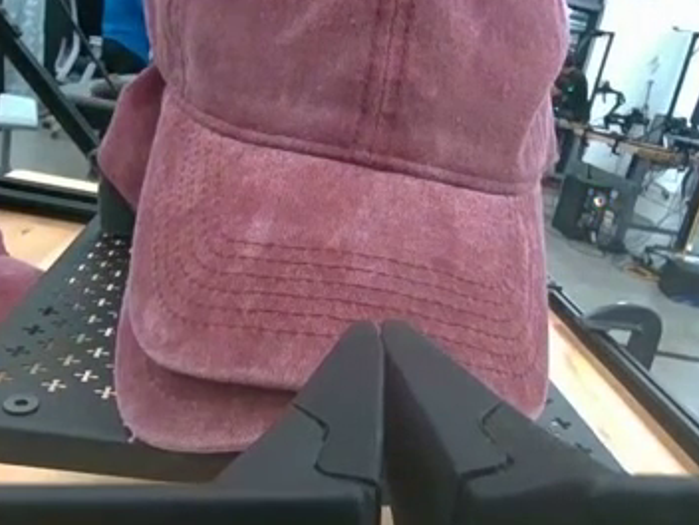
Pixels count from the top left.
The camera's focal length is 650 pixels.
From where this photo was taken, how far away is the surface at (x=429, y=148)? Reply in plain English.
The range from the camera to the surface at (x=429, y=148) is 18.5 cm.
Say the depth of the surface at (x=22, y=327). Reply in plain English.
The distance between the lens and the surface at (x=22, y=327) is 22.0 cm.
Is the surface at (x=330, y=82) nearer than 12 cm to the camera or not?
no
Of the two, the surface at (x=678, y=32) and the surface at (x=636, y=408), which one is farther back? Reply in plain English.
Of the two, the surface at (x=678, y=32) and the surface at (x=636, y=408), the farther is the surface at (x=678, y=32).
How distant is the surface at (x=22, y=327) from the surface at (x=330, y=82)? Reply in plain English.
A straight line from the surface at (x=330, y=82) to the surface at (x=22, y=327) would be 13.7 cm long.
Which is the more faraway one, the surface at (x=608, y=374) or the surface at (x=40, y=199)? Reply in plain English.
In terms of distance to the camera, between the surface at (x=608, y=374) and the surface at (x=40, y=199) the larger belongs to the surface at (x=40, y=199).
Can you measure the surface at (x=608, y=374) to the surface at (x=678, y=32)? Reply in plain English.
The distance of the surface at (x=608, y=374) from the surface at (x=678, y=32) is about 546.6 cm.
